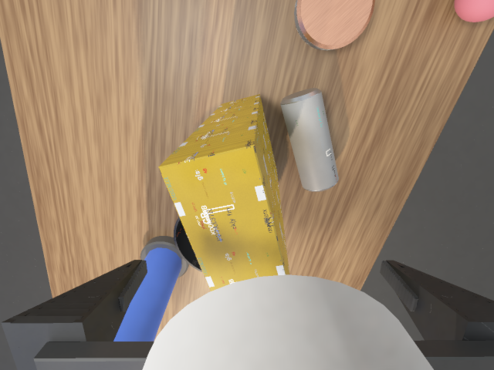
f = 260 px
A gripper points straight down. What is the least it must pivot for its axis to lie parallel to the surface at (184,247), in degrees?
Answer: Around 9 degrees.
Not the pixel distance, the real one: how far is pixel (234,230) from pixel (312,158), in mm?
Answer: Around 216 mm.
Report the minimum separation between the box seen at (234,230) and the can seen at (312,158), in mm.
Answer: Around 24 mm.
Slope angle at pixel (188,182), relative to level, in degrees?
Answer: Around 0 degrees.
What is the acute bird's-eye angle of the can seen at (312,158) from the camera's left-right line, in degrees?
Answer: Around 72 degrees.
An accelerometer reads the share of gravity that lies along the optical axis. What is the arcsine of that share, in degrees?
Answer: Around 65 degrees.
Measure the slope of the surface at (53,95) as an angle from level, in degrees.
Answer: Around 0 degrees.
